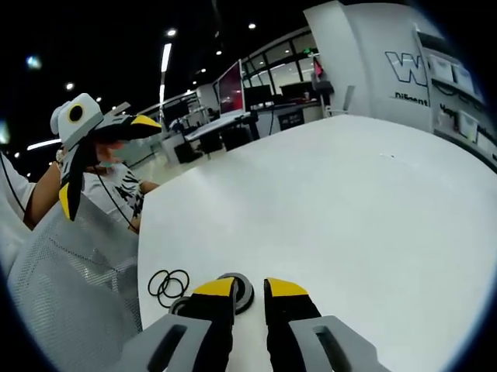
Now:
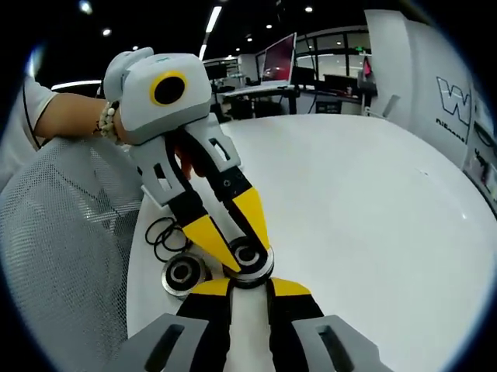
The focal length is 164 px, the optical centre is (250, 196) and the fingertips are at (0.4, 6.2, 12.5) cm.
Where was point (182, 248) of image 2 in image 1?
[180, 294]
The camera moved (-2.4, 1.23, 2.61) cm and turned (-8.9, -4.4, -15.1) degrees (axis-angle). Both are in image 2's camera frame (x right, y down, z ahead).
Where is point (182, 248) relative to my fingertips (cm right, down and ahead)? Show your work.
In image 1: (180, 294)
Lens distortion: too large to triangulate
Estimated depth ~ 15.1 cm
Right of the camera ~ -7.0 cm
Down from the camera ~ 5.3 cm
Offset = (right, down, depth) - fingertips = (-7.0, 5.3, 15.1) - (0.4, 6.2, 12.5) = (-7.4, -0.9, 2.6) cm
Would closing now pinch that exact spot? no
